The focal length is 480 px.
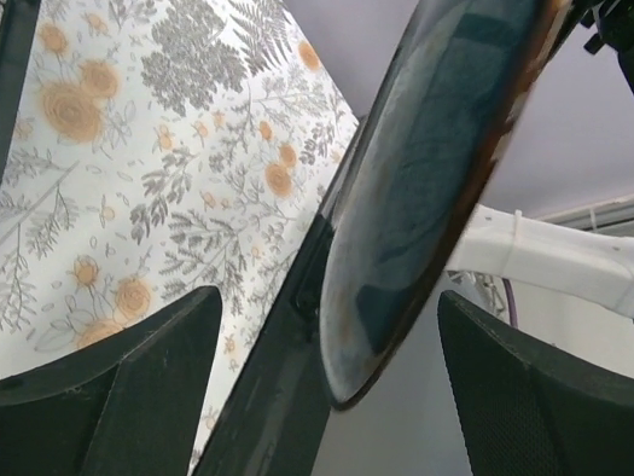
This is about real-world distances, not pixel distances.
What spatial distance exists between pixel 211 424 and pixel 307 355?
0.14 m

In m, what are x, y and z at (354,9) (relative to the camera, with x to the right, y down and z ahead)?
(0.051, -0.311, 0.642)

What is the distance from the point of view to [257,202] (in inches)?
18.89

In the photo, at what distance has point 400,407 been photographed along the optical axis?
23.56 inches

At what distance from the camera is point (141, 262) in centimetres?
35.9

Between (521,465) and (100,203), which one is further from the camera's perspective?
(100,203)

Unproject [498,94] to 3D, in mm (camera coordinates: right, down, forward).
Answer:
(35, -28, 90)

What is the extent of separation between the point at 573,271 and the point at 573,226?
35.3 cm

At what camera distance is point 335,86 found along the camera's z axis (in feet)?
2.20

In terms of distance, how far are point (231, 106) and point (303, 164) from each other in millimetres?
115

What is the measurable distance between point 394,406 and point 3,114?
1.670 ft

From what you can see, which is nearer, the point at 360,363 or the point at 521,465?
the point at 521,465

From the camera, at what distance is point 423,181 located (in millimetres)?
106

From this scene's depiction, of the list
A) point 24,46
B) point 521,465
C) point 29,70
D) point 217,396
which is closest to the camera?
point 521,465

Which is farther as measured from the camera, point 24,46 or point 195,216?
point 195,216

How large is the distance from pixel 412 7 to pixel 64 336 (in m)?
0.56

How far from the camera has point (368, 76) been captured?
703 mm

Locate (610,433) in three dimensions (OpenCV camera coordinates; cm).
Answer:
(3.6, 2.4, 5.6)

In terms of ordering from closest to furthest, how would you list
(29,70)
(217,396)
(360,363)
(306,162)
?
(360,363)
(29,70)
(217,396)
(306,162)

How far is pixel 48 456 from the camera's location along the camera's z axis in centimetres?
6.3

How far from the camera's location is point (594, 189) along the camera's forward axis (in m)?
0.71

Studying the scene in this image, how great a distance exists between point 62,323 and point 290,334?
219mm

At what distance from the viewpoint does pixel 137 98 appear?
0.39m
